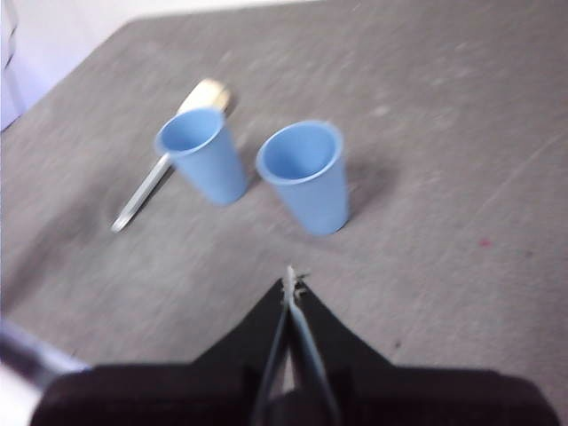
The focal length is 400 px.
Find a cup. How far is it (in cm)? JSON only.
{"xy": [300, 161], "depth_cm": 43.6}
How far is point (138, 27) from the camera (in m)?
0.984
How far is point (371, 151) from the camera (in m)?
0.499
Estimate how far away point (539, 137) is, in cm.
43.5
